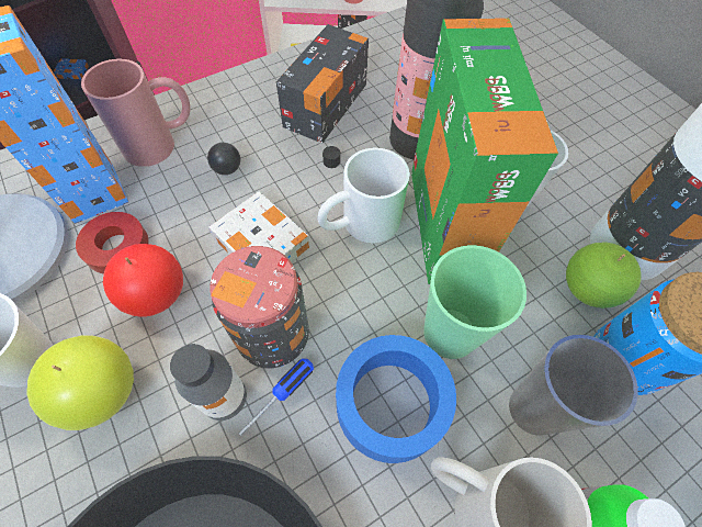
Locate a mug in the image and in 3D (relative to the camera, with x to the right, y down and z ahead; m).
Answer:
(517, 495), at (0.147, 0.205, 0.400)

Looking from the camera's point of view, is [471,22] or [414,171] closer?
[471,22]

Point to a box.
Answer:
(260, 228)

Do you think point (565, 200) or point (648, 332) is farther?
point (565, 200)

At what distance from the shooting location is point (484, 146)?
1.071 feet

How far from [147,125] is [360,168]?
258mm

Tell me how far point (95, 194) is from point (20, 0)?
1074 mm

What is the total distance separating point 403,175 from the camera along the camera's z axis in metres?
0.49

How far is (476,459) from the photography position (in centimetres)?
41.8

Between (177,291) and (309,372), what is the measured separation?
6.20 inches

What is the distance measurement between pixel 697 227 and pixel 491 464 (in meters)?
0.29

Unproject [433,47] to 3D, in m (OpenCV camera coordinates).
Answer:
(0.083, -0.215, 0.452)

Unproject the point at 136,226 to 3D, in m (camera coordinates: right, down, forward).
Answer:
(-0.242, -0.042, 0.512)

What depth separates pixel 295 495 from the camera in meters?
0.36

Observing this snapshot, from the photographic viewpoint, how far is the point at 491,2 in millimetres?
766

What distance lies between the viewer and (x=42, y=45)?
1.47m

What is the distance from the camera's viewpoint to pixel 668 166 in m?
0.41

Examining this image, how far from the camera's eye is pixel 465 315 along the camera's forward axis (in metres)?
0.48

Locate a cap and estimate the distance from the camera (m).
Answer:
(331, 157), 0.570 m

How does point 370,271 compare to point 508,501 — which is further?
point 370,271
